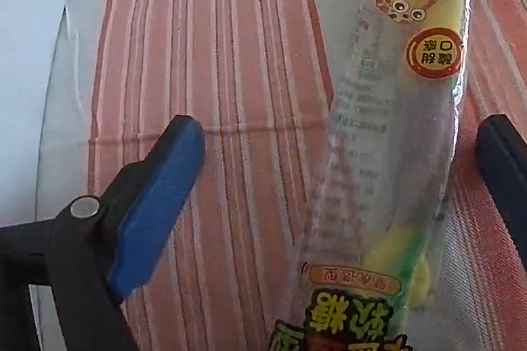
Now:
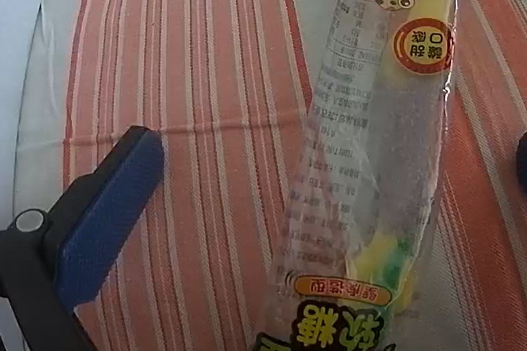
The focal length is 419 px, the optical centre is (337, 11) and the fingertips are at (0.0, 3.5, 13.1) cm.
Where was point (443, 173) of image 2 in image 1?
[457, 173]
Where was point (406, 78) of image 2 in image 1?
[418, 84]
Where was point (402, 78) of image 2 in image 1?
[413, 83]
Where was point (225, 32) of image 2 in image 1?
[250, 38]
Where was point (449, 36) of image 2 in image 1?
[459, 43]
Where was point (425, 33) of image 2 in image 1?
[436, 42]
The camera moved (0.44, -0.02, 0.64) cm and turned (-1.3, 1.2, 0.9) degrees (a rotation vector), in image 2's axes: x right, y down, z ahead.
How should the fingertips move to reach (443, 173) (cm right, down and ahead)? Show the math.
Same point in image 1: (457, 173)
Lens distortion: too large to triangulate
Depth ≈ 10.7 cm
Right of the camera ≈ 2.9 cm
Down from the camera ≈ 4.5 cm
From the fingertips = (right, down, depth) − fingertips = (2.9, 4.5, 10.7) − (0.0, 3.5, 13.1) = (2.9, 1.0, -2.4) cm
Would the fingertips close on that exact spot? maybe
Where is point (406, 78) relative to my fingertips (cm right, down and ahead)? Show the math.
Same point in image 1: (418, 84)
Lens distortion: too large to triangulate
Depth ≈ 11.1 cm
Right of the camera = (x − centre x) × depth / focal length = (406 − 337) × 11.1 / 419 = 1.8 cm
Down from the camera = (y − centre y) × depth / focal length = (78 − 11) × 11.1 / 419 = 1.8 cm
From the fingertips = (right, down, depth) − fingertips = (1.8, 1.8, 11.1) − (0.0, 3.5, 13.1) = (1.8, -1.7, -2.0) cm
Would the fingertips close on that exact spot? no
